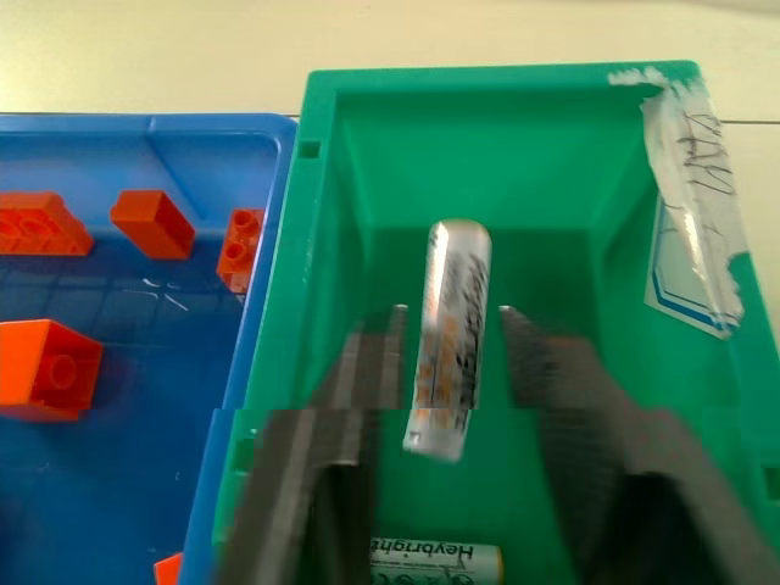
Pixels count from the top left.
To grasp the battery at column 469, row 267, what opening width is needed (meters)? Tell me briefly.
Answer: Something like 0.015 m.
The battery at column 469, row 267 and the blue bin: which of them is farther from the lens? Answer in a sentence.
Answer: The blue bin sits farther back.
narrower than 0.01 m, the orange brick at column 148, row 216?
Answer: no
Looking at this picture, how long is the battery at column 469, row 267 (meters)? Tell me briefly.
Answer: around 0.058 m
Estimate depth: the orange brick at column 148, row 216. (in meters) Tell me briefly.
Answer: 0.201 m, roughly.
